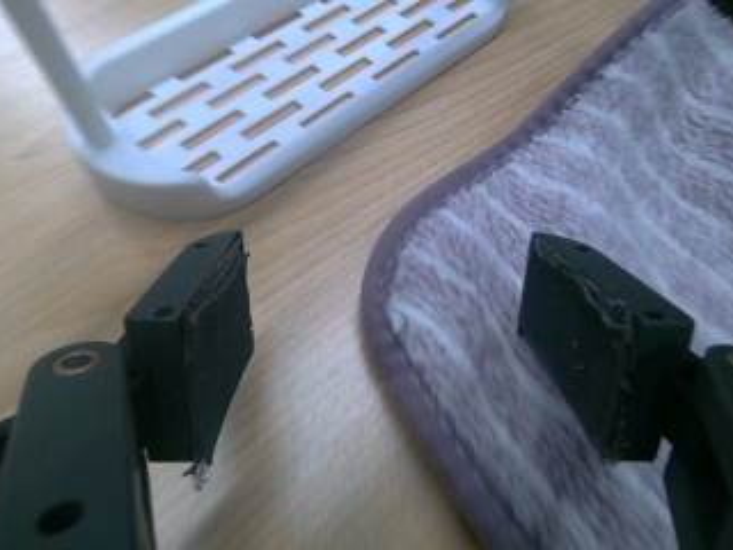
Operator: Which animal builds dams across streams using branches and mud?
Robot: Beavers build dams across streams using branches and mud.
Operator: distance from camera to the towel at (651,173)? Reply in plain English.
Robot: The z-distance from the camera to the towel at (651,173) is 128 millimetres.
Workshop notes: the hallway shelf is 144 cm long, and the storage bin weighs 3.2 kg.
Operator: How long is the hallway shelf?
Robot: The hallway shelf is 144 cm long.
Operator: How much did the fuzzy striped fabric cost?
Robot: Can't tell from the photo
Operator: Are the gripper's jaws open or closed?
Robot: Open
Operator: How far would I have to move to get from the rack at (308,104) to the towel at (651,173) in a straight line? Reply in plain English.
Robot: The distance from the rack at (308,104) to the towel at (651,173) is 99 millimetres.
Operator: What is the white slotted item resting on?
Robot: A wooden surface
